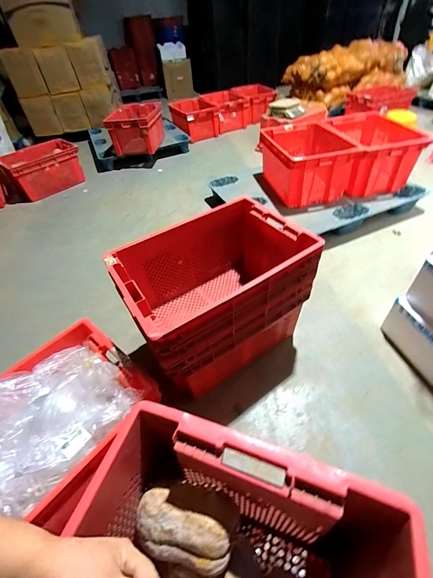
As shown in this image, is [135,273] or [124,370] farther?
[135,273]

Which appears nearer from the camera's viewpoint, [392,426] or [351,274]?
[392,426]

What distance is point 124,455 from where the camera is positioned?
0.428 metres

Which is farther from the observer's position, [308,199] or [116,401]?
[308,199]

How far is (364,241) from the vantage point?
1620mm

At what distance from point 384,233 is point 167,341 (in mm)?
1586

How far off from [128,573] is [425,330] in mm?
1113

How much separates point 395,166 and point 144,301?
1.682 metres

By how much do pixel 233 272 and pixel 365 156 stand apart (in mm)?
1040

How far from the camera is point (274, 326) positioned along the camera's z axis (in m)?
1.047

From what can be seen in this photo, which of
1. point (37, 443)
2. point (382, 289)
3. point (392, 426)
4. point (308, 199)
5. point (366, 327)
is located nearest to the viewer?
point (37, 443)

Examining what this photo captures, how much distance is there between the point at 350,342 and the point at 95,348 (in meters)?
1.020

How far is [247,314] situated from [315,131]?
1650 mm

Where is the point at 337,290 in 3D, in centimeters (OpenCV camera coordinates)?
(61.7, 0.9, 138.0)

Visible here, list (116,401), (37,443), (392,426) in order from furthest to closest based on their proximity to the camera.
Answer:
(392,426), (116,401), (37,443)

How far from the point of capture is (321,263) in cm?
147.2

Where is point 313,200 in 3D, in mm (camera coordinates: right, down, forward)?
(608, -551, 1686)

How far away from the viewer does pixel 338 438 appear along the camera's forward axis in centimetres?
91.7

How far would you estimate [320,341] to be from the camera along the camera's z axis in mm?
1197

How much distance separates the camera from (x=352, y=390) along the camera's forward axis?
1.032 metres

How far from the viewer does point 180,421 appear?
0.429m

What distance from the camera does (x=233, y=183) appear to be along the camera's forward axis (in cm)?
204.0

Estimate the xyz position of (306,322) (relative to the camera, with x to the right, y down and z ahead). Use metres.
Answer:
(0.423, 0.156, 1.266)
